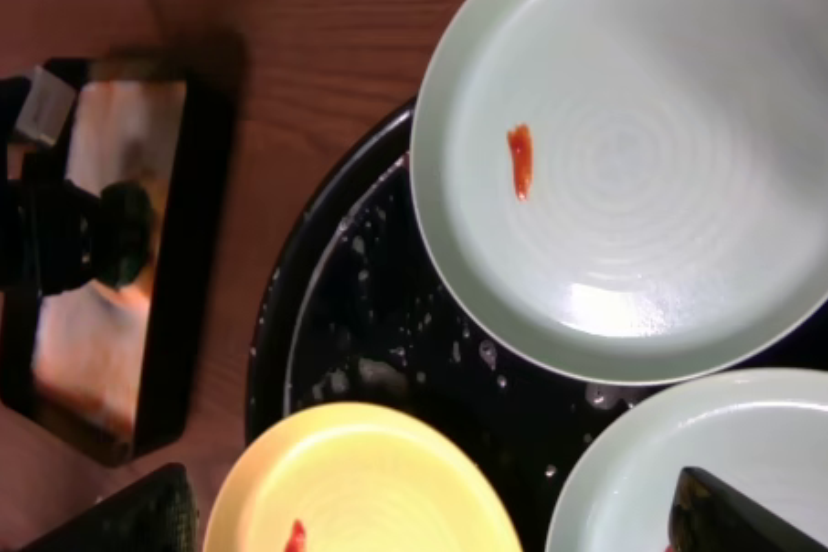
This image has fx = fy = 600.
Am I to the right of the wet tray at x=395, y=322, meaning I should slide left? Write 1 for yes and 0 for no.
1
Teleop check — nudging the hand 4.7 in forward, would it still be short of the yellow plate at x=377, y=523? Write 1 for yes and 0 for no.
1
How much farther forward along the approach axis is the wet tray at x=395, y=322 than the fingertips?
That'd be 0.21 m.
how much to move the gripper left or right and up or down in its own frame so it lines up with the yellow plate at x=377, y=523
Move the gripper 0.03 m left and 0.16 m down.
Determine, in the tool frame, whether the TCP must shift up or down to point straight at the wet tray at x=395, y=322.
To aim directly at the wet tray at x=395, y=322, the end effector must shift, in its own frame, down.
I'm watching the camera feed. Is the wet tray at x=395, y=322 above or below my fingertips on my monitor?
The wet tray at x=395, y=322 appears above the fingertips in the 2D image.
